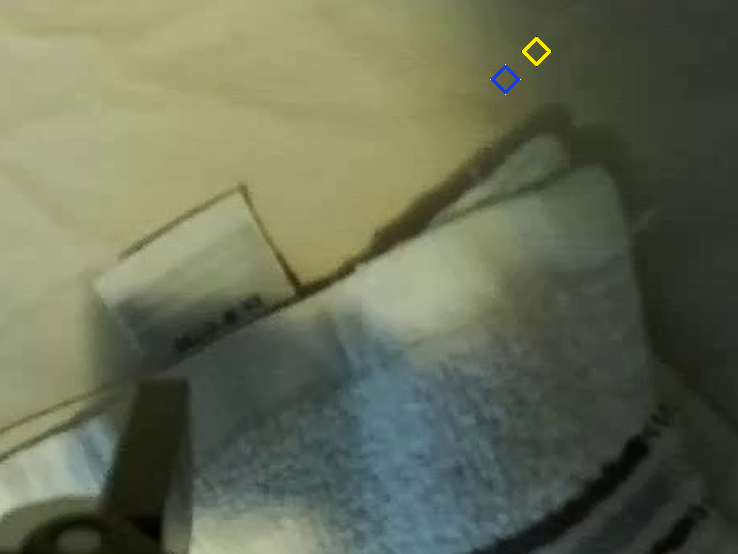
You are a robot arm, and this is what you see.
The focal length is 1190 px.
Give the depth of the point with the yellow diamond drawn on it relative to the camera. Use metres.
0.168 m
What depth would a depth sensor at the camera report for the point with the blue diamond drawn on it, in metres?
0.170 m
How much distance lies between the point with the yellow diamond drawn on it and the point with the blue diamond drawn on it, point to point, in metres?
0.006 m
